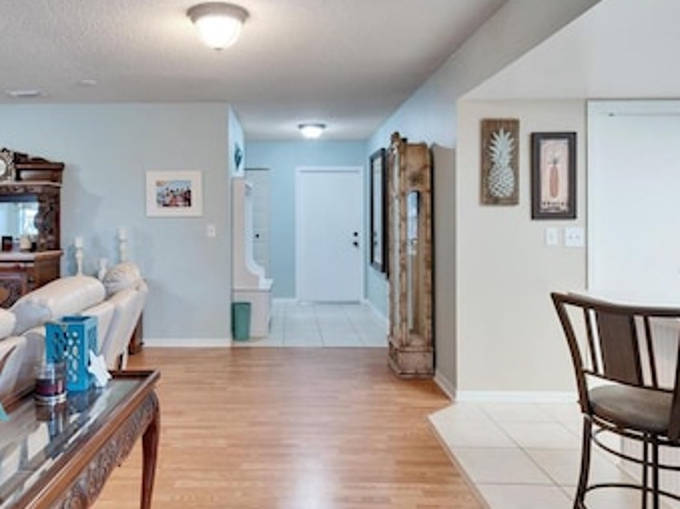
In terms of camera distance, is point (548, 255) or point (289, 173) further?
point (289, 173)

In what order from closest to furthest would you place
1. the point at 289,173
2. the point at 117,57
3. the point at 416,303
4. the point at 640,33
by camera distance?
the point at 640,33
the point at 117,57
the point at 416,303
the point at 289,173

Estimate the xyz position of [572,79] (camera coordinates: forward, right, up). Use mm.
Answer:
(3565, 1304, 999)

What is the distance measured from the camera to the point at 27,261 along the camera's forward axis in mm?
4986

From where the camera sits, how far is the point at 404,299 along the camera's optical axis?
15.7ft

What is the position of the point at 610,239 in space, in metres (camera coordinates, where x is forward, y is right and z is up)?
(4.15, 1.77, 0.09)

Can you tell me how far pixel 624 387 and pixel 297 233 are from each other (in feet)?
22.2

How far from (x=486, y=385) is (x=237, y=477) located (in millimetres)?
1978

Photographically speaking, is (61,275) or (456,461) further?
(61,275)

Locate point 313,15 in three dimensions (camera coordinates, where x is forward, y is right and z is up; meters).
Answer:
(3.38, -0.17, 1.36)

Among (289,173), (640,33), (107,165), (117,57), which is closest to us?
(640,33)

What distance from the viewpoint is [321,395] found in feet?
13.7

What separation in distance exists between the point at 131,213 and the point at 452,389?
3.53 meters

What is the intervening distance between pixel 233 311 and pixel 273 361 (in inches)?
40.5

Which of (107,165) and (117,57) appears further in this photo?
(107,165)

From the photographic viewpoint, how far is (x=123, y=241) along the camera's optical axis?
5569mm

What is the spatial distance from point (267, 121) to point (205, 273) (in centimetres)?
222

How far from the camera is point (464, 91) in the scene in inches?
154

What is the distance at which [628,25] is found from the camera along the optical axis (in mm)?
2656

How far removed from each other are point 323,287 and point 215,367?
4129 mm

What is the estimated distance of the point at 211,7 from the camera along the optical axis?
10.3 feet

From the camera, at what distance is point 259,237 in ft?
28.4

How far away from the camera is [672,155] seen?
4228 mm
